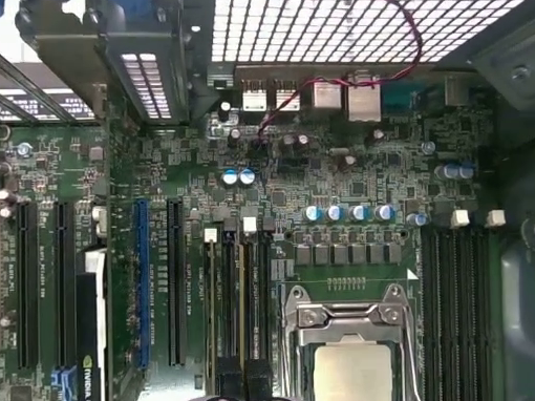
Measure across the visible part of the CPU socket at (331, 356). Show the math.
Physical size ~ 7.5 cm
Edges: (281, 357), (415, 355)
Size in the image = sqrt((415 - 281)**2 + (357 - 355)**2) = 134 px
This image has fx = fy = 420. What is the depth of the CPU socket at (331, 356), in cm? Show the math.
Distance from the camera = focal length * physical size / size in the image = 420 * 7.5 / 134 = 23.5 cm
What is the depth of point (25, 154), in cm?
23.0
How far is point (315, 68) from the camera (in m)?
0.204
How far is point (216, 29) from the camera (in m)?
0.165
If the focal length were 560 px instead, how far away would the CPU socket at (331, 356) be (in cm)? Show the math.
Distance from the camera = focal length * physical size / size in the image = 560 * 7.5 / 134 = 31.3 cm
